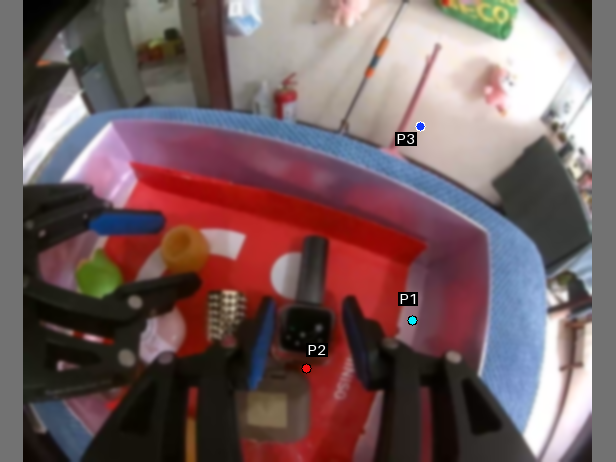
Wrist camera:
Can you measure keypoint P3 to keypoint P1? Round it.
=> 116 centimeters.
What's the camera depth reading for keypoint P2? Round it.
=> 12 centimeters.
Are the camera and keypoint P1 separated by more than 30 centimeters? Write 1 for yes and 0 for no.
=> 0
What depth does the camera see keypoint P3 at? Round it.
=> 91 centimeters.
